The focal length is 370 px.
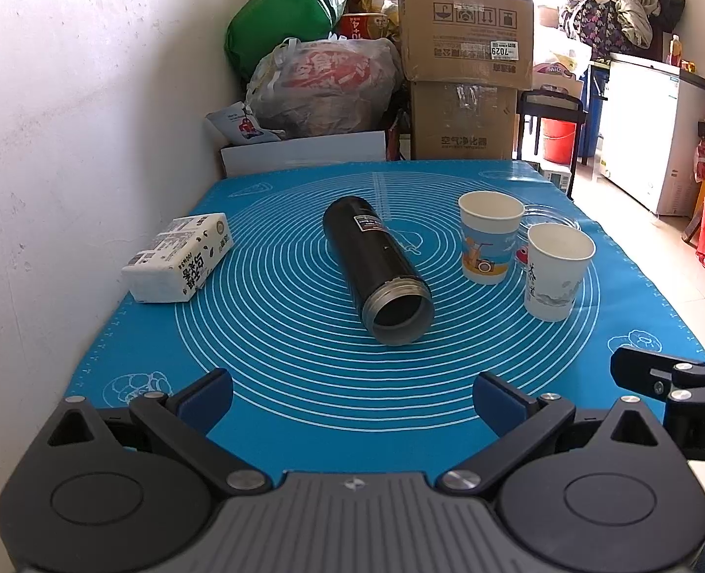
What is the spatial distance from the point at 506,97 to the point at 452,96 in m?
0.121

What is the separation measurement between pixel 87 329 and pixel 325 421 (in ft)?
0.970

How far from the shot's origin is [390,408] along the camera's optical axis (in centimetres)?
25.6

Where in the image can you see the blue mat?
(306, 397)

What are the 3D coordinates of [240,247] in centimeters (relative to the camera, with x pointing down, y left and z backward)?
(-5.1, 14.8, -46.9)

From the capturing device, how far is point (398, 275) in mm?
288

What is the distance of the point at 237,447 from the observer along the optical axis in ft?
0.772

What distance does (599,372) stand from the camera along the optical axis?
25.2 cm

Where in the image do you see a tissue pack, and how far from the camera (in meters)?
(178, 265), 0.352 meters

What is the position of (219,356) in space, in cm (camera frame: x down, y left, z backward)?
(6.3, 12.0, -31.2)

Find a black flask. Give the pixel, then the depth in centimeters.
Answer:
(377, 270), 29.6 centimeters

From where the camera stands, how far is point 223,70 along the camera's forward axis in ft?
2.434

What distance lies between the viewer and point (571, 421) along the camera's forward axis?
0.267 feet

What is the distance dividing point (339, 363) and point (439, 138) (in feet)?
2.055

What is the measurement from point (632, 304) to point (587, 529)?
38.2 cm

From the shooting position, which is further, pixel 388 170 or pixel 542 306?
pixel 388 170

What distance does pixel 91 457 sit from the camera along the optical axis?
0.055 meters

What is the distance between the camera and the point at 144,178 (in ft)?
1.509

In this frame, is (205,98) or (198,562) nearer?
(198,562)

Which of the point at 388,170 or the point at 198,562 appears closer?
the point at 198,562
